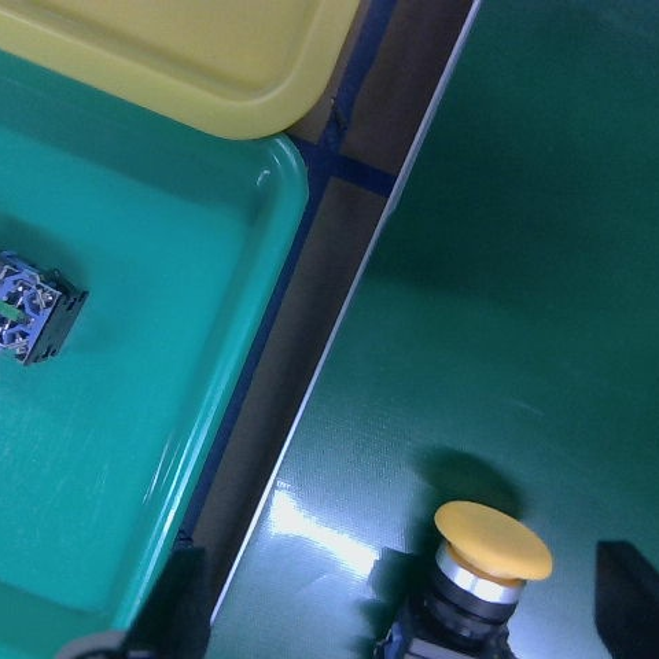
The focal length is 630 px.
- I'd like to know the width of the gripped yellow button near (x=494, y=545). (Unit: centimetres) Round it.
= 2
